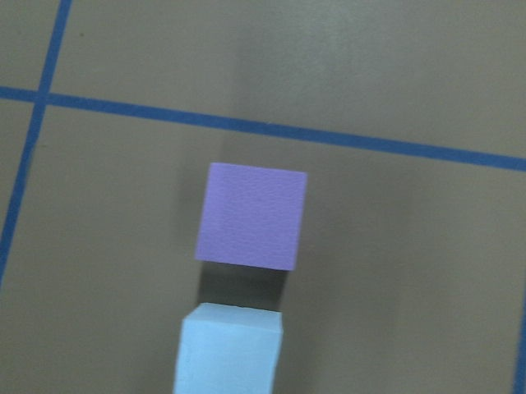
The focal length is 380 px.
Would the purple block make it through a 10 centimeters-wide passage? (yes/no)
yes
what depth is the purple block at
Somewhere near 23.4 centimeters.
